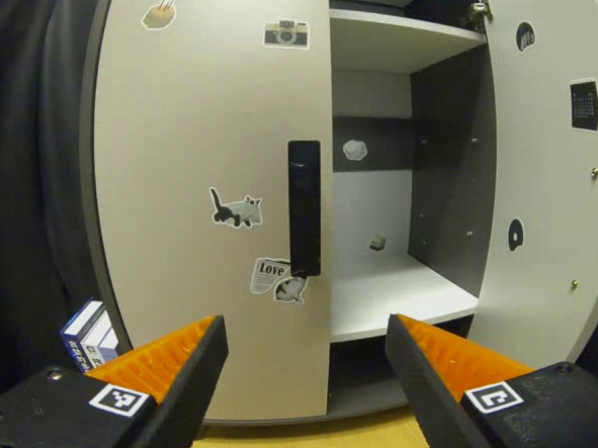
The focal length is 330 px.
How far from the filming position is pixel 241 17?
10.38 inches

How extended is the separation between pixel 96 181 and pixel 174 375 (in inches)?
10.90

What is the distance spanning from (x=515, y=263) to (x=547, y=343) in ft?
0.434

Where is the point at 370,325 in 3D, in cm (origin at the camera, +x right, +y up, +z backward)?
(9.8, -16.3, -42.7)

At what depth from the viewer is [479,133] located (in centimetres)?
39.1

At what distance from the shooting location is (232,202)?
0.317 metres

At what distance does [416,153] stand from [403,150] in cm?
2.7

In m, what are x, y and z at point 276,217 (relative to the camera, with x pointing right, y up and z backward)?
(-0.023, 0.007, -0.327)

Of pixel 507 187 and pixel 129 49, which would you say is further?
pixel 507 187

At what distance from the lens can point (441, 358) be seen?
0.343ft

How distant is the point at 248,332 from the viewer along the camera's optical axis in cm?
36.4

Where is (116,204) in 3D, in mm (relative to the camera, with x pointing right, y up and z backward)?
(-189, 16, -300)

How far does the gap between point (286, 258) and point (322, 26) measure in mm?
282

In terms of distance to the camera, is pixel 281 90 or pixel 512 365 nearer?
pixel 512 365

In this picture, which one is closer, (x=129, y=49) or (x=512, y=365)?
(x=512, y=365)

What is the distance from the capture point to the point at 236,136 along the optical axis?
0.980 ft

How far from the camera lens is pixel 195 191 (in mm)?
308

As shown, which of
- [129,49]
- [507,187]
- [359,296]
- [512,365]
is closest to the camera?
[512,365]

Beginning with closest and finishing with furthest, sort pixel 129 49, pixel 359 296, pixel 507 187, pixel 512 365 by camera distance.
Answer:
pixel 512 365 < pixel 129 49 < pixel 507 187 < pixel 359 296

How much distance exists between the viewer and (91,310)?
1.693ft

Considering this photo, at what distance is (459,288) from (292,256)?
332 mm

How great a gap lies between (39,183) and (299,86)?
2.403 feet

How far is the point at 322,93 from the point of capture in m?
0.298
